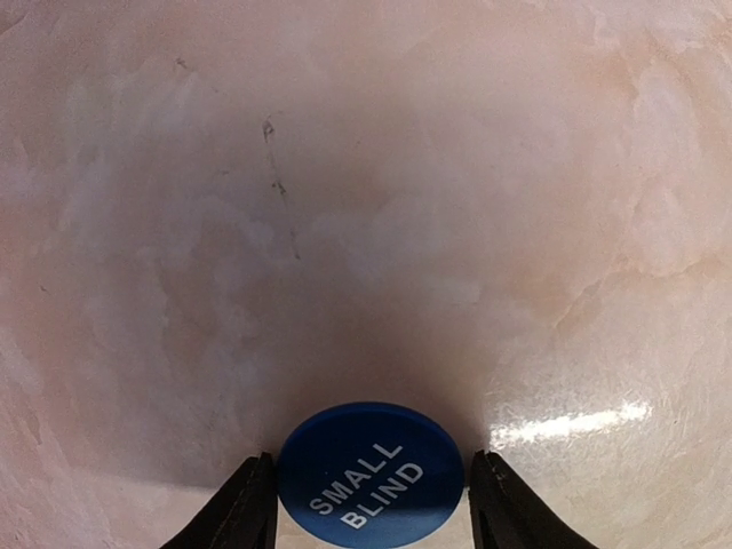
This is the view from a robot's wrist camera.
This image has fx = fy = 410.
[request] Tell me how far into the scene the spot at (380, 128) sits, measured from the camera.
[reply] 8.1 centimeters
[request] If you measured straight from the spot at (518, 287) to the spot at (380, 128) with a ruler, what would you get?
[reply] 4.6 centimeters
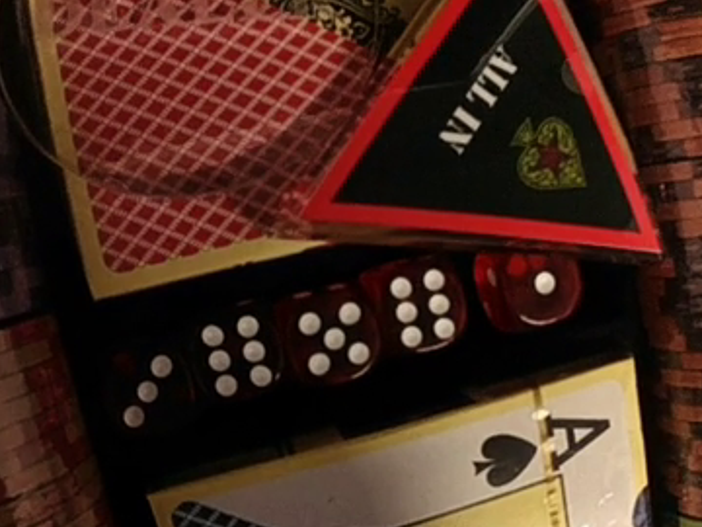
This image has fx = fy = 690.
[request] Tell me how far into the scene the spot at (219, 186) sits, measured from the camera.
[reply] 10.3 centimeters
[request] If you measured straight from the spot at (192, 141) to the spot at (275, 145) with a ruler, what would you get?
[reply] 1.3 centimeters
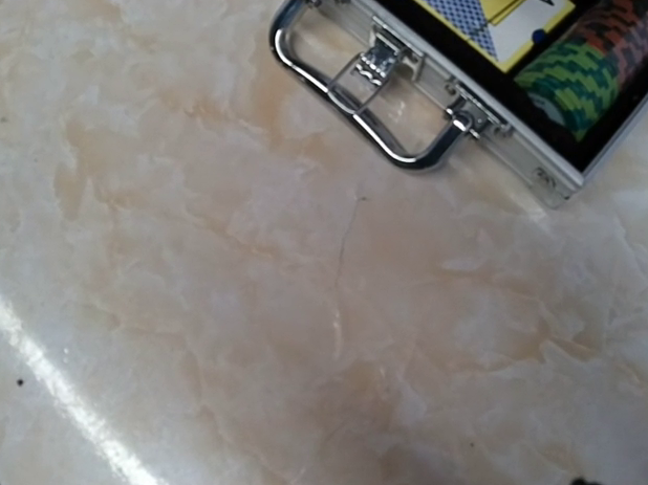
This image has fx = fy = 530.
[request] Tell me how far into the scene the spot at (472, 85) sits, measured from the camera.
[reply] 21.5 centimeters
[request] If you measured straight from the spot at (632, 12) to the spot at (316, 437) with a ruler, what would you get?
[reply] 23.6 centimeters
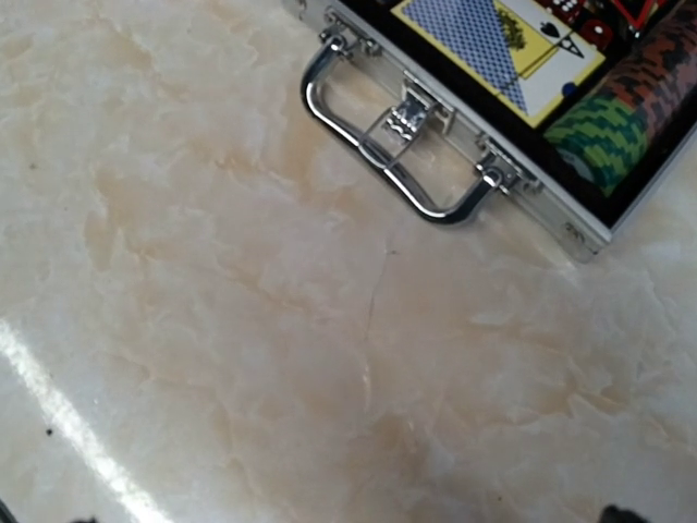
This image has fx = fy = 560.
[request] Tell me how far into the scene the spot at (655, 84) sits, measured from the camera.
[reply] 22.5 centimeters
[request] If you measured straight from the spot at (208, 271) to the spot at (178, 201) with a ruler, what would you get?
[reply] 3.8 centimeters
